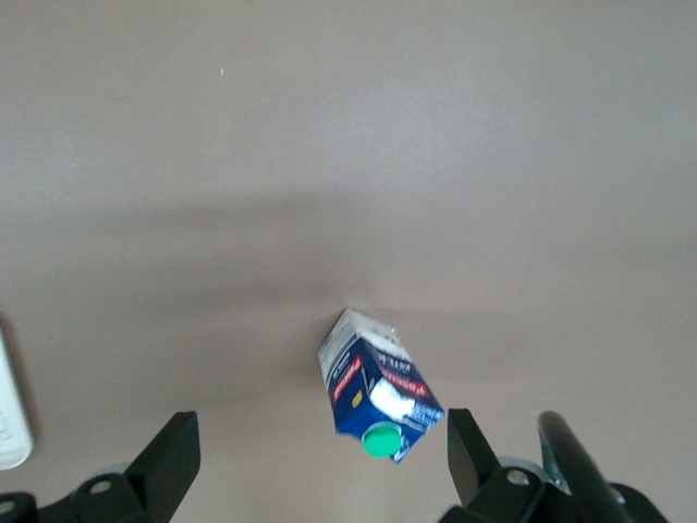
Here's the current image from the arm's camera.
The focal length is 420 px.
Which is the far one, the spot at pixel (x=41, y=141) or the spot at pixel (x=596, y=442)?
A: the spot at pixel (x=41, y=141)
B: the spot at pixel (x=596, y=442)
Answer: B
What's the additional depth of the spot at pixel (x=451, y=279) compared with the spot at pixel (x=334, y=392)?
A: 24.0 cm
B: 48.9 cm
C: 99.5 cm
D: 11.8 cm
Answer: D
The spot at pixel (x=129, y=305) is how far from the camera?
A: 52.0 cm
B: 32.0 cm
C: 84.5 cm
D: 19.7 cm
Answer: A
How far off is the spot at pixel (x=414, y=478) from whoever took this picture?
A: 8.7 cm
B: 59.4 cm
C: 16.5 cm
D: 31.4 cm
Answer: B
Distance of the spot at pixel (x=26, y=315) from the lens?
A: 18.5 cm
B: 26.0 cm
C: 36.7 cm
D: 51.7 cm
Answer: D
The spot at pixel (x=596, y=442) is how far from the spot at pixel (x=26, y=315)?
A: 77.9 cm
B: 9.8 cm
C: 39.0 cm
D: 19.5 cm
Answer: A
